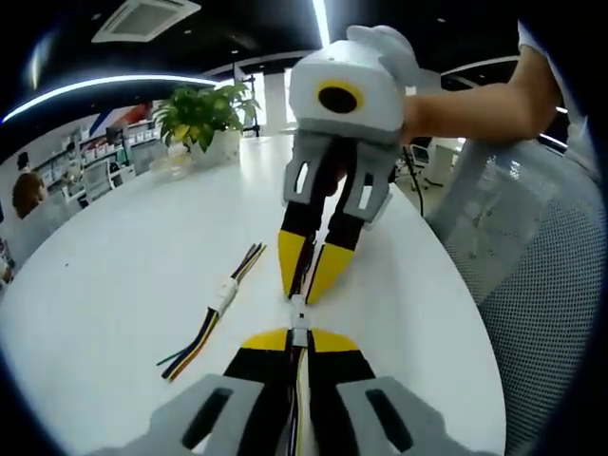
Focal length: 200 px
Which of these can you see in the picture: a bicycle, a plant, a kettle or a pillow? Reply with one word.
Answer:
Plant
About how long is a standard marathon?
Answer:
A standard marathon is about 42 kilometres long.
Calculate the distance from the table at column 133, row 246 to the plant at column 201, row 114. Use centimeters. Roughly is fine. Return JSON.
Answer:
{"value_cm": 49}
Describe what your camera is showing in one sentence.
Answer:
Two grippers with yellow-tipped fingers are holding a small white connector with thin wires above a white table, with another bundle of wires lying nearby and an office in the background.
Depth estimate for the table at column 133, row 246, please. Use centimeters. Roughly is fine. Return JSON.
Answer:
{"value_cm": 22}
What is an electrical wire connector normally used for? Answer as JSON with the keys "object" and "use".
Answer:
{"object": "electrical wire connector", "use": "joining wires so that electricity or signals can pass between them"}
